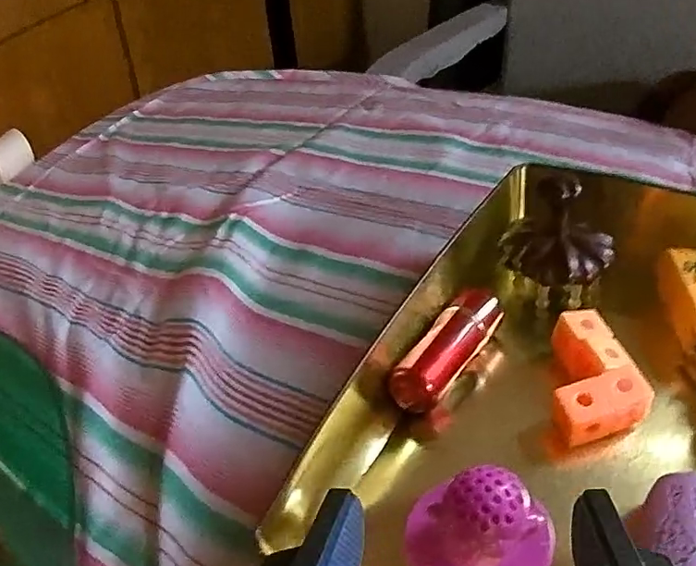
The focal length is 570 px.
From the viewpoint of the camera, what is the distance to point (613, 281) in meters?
0.307

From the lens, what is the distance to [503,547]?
16.6 centimetres

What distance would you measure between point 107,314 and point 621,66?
93.0cm

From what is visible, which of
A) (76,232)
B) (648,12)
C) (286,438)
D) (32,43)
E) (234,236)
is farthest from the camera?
(648,12)

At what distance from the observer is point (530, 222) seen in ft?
1.000

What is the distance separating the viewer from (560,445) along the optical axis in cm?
23.0

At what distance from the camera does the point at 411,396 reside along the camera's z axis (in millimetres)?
243

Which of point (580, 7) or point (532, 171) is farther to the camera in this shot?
point (580, 7)

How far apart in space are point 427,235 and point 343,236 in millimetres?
59

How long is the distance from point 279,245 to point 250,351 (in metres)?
0.105

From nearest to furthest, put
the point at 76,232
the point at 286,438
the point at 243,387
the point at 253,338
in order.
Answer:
the point at 286,438, the point at 243,387, the point at 253,338, the point at 76,232

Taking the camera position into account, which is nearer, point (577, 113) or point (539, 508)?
point (539, 508)

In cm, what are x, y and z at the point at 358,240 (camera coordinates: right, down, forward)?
(0.7, -2.9, 39.1)

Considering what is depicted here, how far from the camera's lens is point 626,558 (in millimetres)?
79

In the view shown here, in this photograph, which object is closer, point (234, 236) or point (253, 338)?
point (253, 338)

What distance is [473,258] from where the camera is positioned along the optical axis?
0.299 meters

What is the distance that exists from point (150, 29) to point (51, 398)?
806mm

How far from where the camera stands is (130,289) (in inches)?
15.57

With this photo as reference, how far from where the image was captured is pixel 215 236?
1.328 ft

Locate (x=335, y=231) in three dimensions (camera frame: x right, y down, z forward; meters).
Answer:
(-0.010, -0.036, 0.404)

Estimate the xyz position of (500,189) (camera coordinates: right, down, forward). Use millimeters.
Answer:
(85, -55, 314)

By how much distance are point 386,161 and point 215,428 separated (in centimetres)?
28.1

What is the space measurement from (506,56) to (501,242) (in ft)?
2.822
